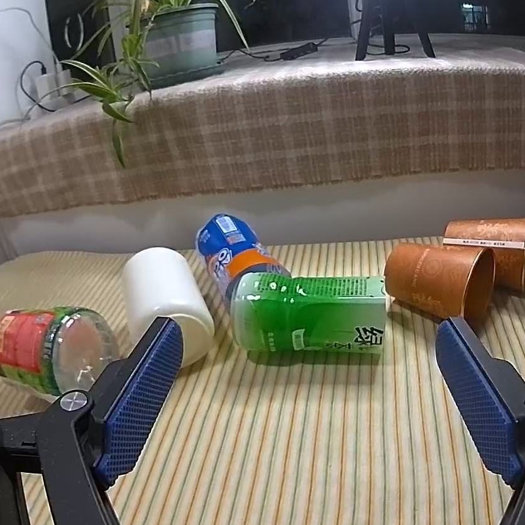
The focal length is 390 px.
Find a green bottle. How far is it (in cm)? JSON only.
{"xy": [339, 314], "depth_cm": 27.1}
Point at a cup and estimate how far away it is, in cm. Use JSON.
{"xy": [441, 280], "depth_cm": 28.7}
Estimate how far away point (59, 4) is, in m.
0.700
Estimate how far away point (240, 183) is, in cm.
46.1
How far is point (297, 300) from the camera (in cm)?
27.7
